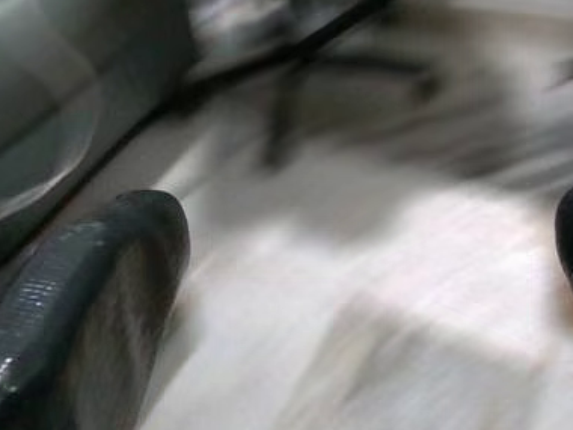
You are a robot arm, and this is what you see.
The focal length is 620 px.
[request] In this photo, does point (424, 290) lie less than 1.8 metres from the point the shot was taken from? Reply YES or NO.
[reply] YES
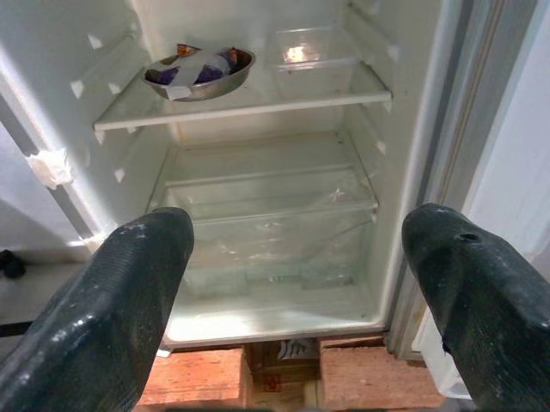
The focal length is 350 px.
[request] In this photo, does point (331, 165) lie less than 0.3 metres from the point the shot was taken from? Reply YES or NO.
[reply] NO
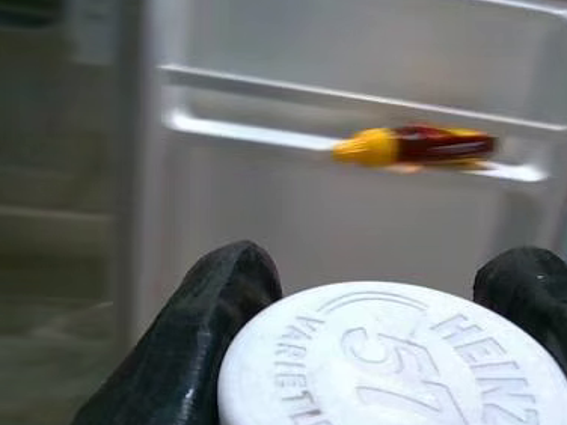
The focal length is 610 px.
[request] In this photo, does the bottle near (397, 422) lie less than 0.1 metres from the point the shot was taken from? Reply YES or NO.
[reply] YES
